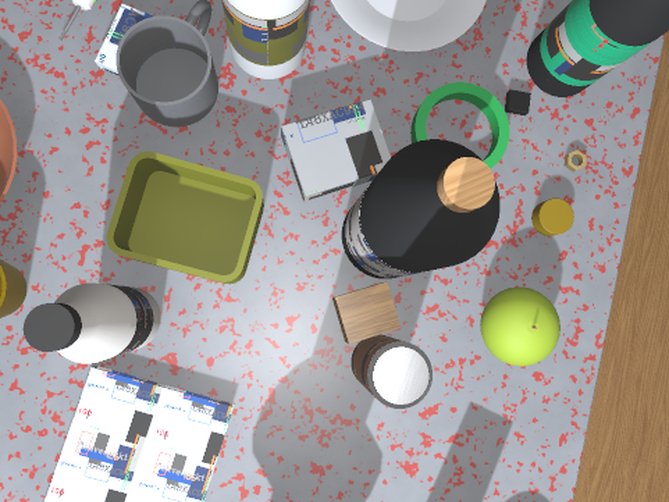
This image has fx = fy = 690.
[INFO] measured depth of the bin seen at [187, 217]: 26.7in
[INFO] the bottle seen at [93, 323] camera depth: 19.1in
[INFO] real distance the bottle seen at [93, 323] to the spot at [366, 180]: 11.8in
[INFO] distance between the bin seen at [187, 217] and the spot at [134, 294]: 4.4in
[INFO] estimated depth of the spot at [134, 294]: 23.4in
